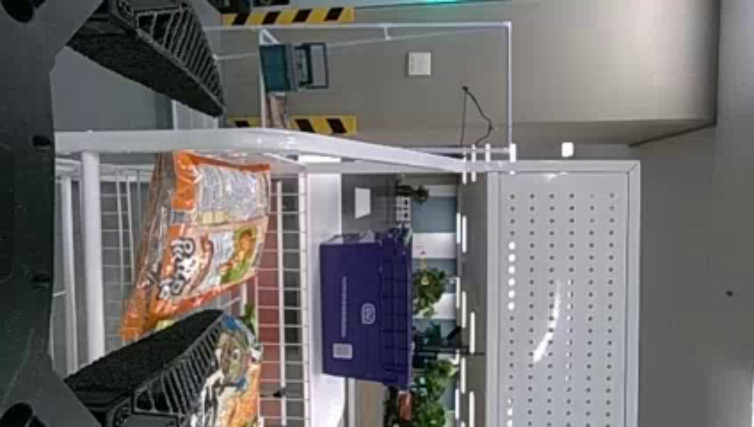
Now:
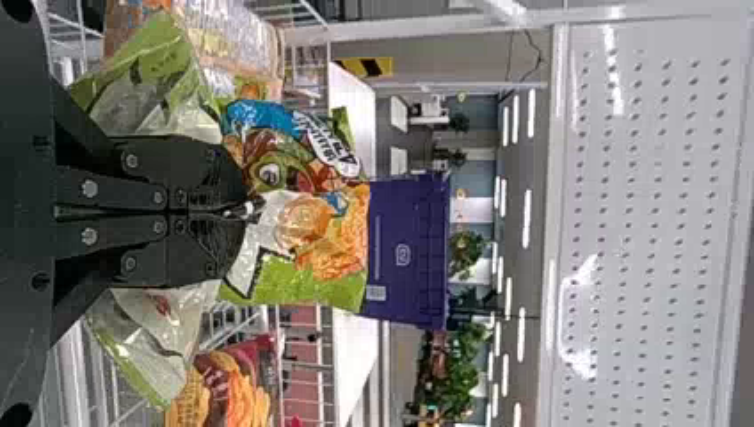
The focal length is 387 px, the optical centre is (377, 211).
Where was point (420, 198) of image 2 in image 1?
[384, 260]
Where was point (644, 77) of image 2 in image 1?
[555, 214]
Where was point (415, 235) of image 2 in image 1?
[379, 295]
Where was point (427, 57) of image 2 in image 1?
[389, 118]
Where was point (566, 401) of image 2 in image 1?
out of view
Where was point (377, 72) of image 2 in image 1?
[342, 130]
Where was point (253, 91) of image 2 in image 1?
[246, 236]
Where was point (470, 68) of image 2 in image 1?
[428, 129]
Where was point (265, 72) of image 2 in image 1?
[256, 215]
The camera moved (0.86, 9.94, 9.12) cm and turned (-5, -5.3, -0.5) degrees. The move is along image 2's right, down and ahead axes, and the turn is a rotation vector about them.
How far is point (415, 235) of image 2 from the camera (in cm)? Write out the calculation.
Same point in image 1: (379, 295)
Lens distortion: small
Corrected for the turn = (379, 295) rotated by (5, 5.3, 0.5) degrees = (414, 261)
Parallax in y = 261 − 235 = 26 px
Pixels from centre = 261 − 211 = 50 px
Depth = (focal length × move down − pixels from centre × move ahead) ÷ parallax = (387 × 9.94 − 50 × 9.12) ÷ 26 = (3846.78 − 456) ÷ 26 = 3390.78 ÷ 26 = 130.4 cm
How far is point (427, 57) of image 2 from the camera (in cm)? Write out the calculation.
Same point in image 1: (389, 118)
Lens distortion: small
Corrected for the turn = (389, 118) rotated by (5, 5.3, 0.5) degrees = (427, 81)
Parallax in y = 81 − 57 = 24 px
Pixels from centre = 81 − 211 = -130 px
Depth = (focal length × move down − pixels from centre × move ahead) ÷ parallax = (387 × 9.94 − (-130) × 9.12) ÷ 24 = (3846.78 − (-1185.6)) ÷ 24 = 5032.38 ÷ 24 = 209.7 cm
